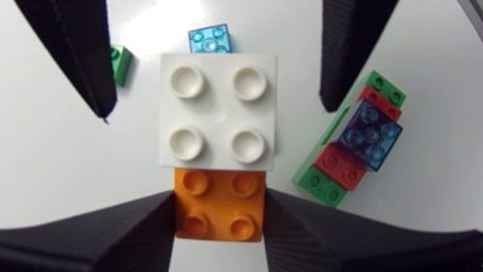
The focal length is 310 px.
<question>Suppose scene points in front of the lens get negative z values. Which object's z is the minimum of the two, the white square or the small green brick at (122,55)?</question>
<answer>the small green brick</answer>
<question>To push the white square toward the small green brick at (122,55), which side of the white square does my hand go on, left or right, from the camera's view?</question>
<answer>right</answer>
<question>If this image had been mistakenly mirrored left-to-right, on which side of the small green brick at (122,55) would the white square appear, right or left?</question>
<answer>left</answer>
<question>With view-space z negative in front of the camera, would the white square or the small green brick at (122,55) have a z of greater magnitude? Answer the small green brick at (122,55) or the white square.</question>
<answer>the small green brick</answer>
